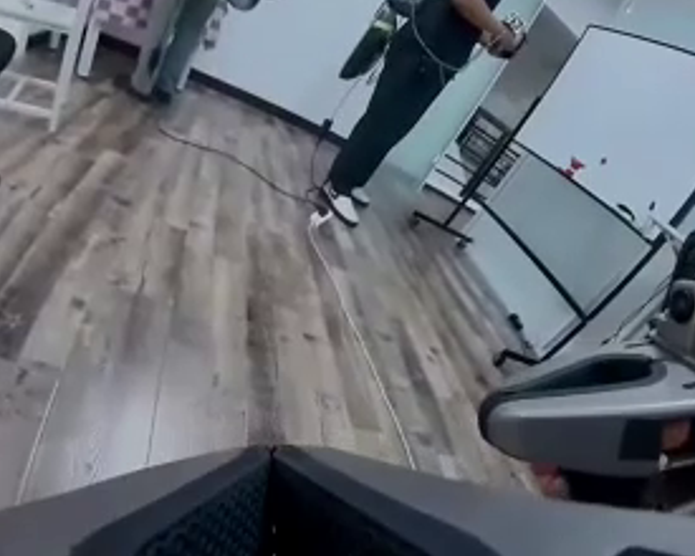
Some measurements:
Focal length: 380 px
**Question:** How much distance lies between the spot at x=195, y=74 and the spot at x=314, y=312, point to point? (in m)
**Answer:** It comes to 2.37 metres.

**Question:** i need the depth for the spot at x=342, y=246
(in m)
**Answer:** It's about 1.75 metres away.

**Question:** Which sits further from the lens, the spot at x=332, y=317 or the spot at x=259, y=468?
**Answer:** The spot at x=332, y=317.

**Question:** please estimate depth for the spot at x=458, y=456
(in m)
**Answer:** Roughly 1.11 metres.

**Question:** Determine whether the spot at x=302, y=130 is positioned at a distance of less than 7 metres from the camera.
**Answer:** yep

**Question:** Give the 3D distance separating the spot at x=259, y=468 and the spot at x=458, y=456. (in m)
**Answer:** Around 1.18 metres, point to point.

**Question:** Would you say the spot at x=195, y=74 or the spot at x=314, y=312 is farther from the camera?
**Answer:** The more distant is the spot at x=195, y=74.

